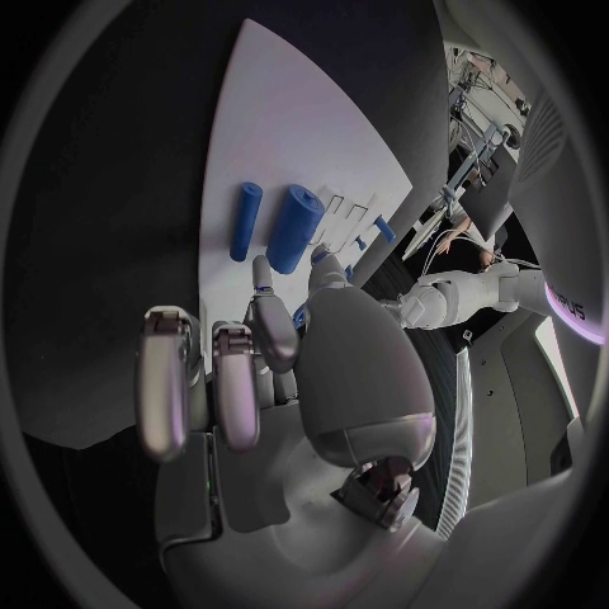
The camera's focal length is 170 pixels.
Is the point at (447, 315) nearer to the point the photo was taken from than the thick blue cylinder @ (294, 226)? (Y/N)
N
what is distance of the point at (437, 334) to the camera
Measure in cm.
187.5 centimeters
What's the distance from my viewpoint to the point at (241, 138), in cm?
7.7 centimeters
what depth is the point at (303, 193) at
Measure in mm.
125 millimeters
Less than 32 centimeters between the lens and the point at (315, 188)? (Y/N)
Y
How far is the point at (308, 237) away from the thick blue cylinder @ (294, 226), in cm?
1.5 centimeters
